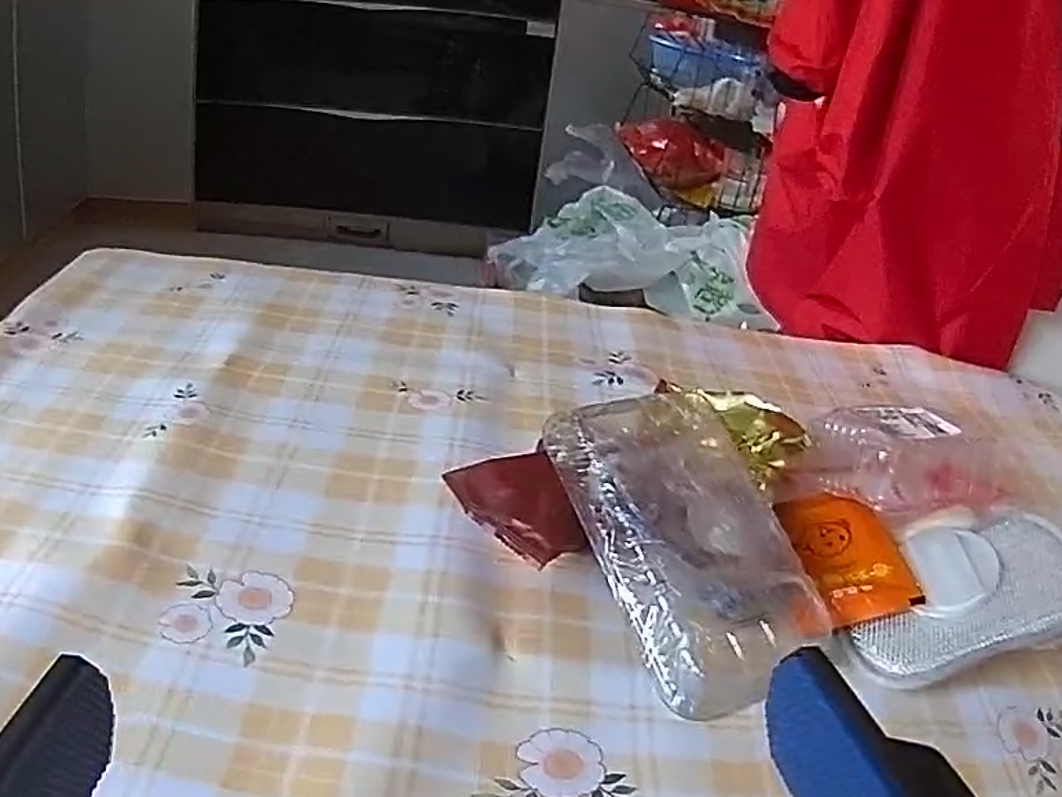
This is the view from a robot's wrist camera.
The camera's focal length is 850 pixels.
the dark red wrapper at 511,493 observed depth = 0.435 m
the dark red wrapper at 511,493 grasp width = 0.045 m
